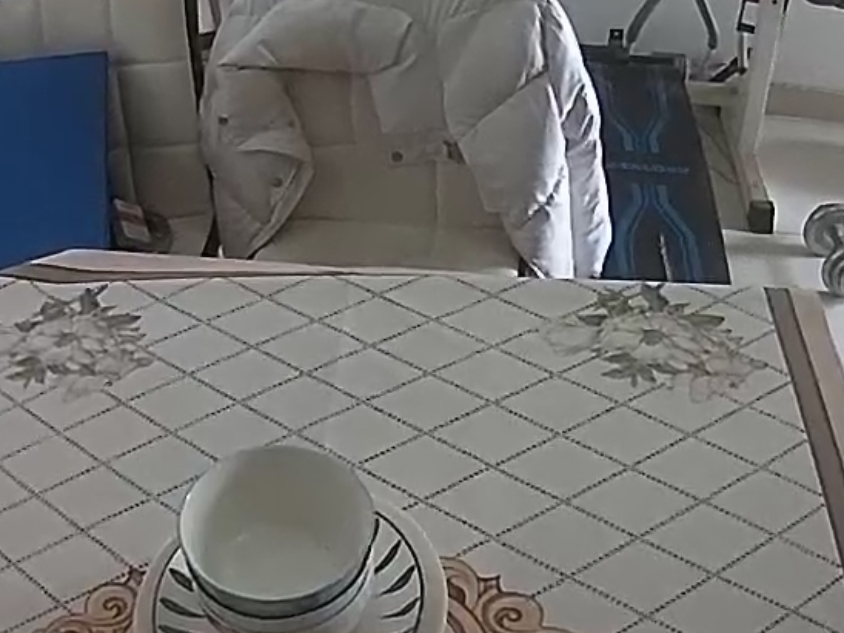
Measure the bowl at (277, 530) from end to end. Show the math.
True size: about 11.5 cm
Opposite edges: (180, 552), (376, 524)
Size in pixels = sqrt((376 - 180)^2 + (552 - 524)^2) = 198 px
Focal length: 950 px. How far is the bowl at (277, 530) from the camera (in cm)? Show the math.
Depth = focal length * true size / size in pixels = 950 * 11.5 / 198 = 55.2 cm
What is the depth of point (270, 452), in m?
0.570
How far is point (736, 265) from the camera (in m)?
2.088
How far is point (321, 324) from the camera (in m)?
0.829
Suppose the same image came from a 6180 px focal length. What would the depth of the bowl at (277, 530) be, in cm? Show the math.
Depth = focal length * true size / size in pixels = 6180 * 11.5 / 198 = 358.9 cm
